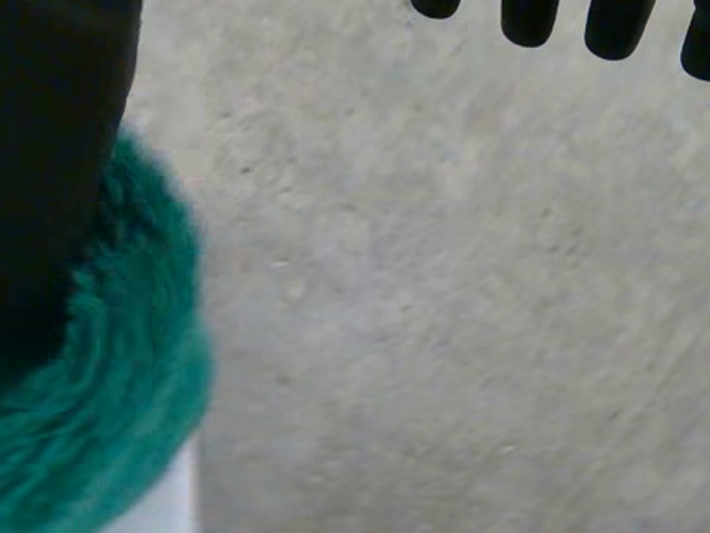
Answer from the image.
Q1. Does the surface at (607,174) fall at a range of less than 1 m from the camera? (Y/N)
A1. Y

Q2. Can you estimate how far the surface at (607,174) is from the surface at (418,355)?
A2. Roughly 0.247 m in a straight line.

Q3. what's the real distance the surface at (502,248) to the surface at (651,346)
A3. Around 0.233 m.

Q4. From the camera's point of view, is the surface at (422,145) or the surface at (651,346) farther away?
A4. That would be the surface at (651,346).

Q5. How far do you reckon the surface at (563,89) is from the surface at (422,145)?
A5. Straight line: 0.135 m.

